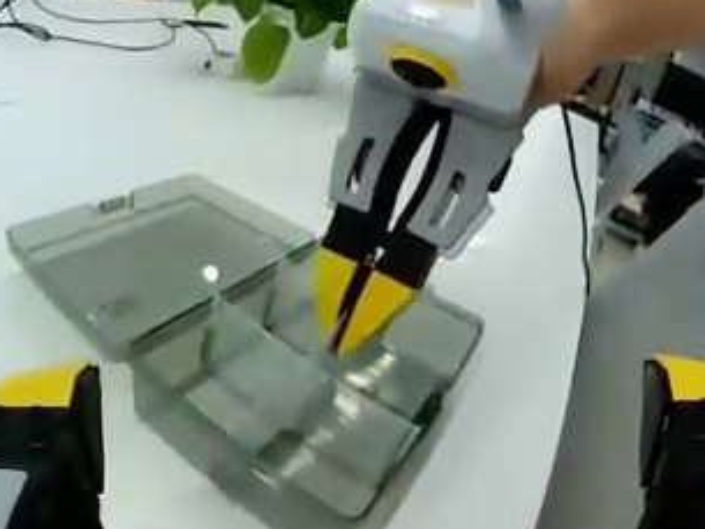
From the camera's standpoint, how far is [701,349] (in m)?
0.260

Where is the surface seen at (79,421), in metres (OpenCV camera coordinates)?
(-0.055, 0.035, 0.086)

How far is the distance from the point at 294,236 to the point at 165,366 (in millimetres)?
137

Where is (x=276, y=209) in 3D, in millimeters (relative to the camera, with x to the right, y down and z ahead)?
(-65, -47, 413)

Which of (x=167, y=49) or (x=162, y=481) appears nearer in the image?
(x=162, y=481)

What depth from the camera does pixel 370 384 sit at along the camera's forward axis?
0.911ft

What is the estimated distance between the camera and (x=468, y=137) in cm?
20.4

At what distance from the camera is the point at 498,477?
0.796 feet

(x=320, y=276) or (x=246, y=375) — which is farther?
(x=246, y=375)

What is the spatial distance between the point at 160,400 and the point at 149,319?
54 millimetres

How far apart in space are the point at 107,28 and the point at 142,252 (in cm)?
69.8

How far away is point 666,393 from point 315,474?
0.170m

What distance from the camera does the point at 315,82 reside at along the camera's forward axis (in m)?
0.750

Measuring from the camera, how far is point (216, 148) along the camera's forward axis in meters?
0.471

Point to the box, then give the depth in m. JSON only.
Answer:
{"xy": [225, 414], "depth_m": 0.229}

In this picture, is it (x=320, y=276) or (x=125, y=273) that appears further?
(x=125, y=273)

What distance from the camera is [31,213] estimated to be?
0.289 meters

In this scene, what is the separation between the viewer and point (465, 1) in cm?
14.3
